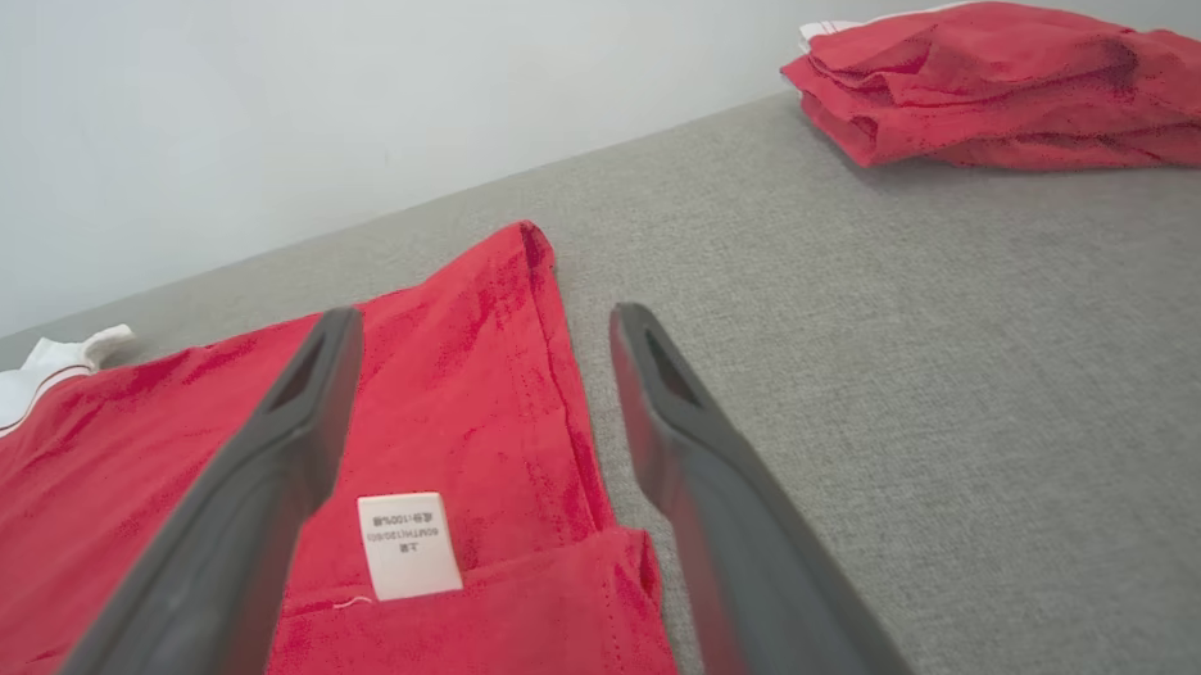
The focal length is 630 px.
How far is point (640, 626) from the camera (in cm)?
16.0
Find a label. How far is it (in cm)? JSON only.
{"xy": [411, 547], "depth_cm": 18.2}
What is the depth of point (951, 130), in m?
0.257
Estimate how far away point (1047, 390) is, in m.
0.183
